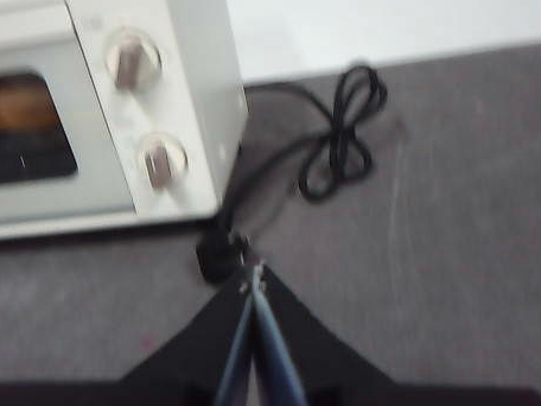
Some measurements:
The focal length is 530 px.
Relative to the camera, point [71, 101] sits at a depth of 36 centimeters.
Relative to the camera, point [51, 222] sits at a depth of 41 centimeters.
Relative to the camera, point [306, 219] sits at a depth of 42 centimeters.
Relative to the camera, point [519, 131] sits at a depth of 49 centimeters.
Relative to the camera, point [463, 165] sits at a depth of 45 centimeters.
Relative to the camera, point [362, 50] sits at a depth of 72 centimeters.
